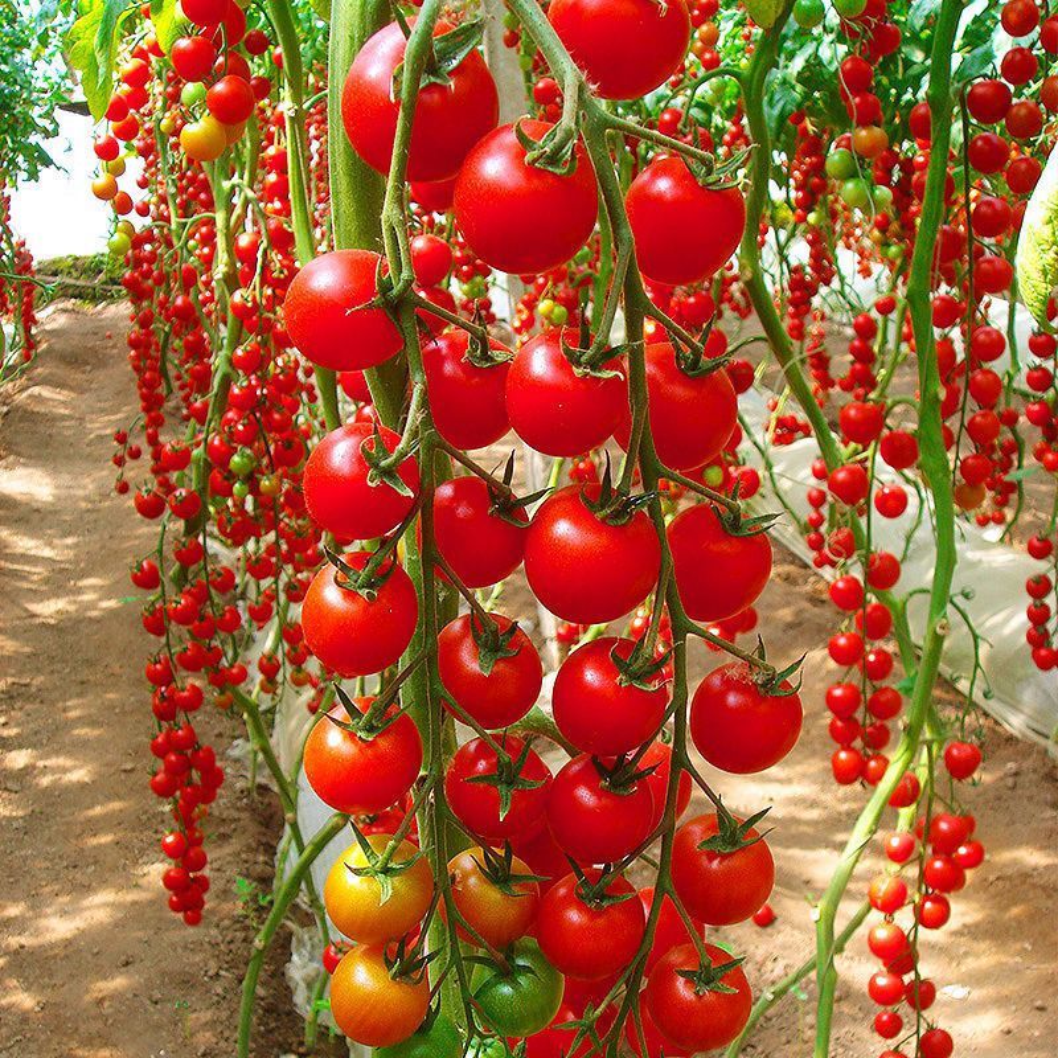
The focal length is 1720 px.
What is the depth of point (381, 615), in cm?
39.4
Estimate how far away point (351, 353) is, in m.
0.390
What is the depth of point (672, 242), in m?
0.397
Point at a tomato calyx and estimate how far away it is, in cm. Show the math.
Position in the image: (442, 52)
Edges: (393, 82), (484, 25)
Apparent size = √((484 − 393)² + (82 − 25)²) = 107 px
Real size ≈ 2.3 cm
Depth = focal length × real size / apparent size = 1720 × 2.3 / 107 = 37.0 cm
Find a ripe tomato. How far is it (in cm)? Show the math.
Position in the image: (433, 107)
Edges: (343, 87), (493, 127)
Apparent size = √((493 − 343)² + (127 − 87)²) = 155 px
Real size ≈ 3.5 cm
Depth = focal length × real size / apparent size = 1720 × 3.5 / 155 = 38.8 cm
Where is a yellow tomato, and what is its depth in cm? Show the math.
Position in the image: (370, 897)
Edges: (327, 911), (433, 873)
Apparent size = √((433 − 327)² + (911 − 873)²) = 113 px
Real size ≈ 2.7 cm
Depth = focal length × real size / apparent size = 1720 × 2.7 / 113 = 41.1 cm
